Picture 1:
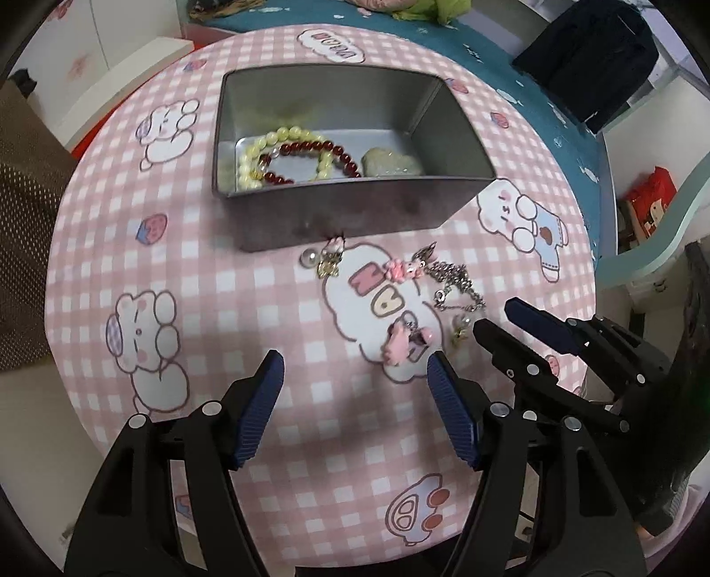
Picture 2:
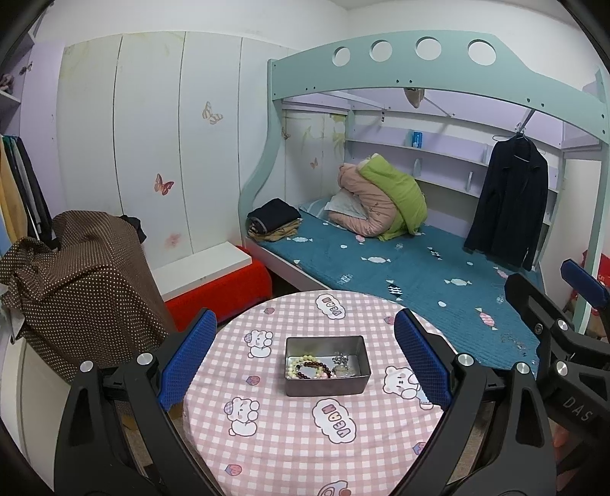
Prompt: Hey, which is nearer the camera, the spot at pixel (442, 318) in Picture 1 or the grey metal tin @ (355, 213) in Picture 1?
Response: grey metal tin @ (355, 213) in Picture 1

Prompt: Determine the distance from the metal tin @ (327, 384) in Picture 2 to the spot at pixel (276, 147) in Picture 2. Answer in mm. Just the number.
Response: 1558

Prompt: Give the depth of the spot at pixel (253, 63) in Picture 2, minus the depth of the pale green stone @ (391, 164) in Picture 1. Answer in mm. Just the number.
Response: 998

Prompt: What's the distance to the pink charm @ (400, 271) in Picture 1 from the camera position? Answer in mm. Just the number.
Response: 172

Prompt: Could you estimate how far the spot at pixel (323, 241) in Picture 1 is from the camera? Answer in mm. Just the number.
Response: 167

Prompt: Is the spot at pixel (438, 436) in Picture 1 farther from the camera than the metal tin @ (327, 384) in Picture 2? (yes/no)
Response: No

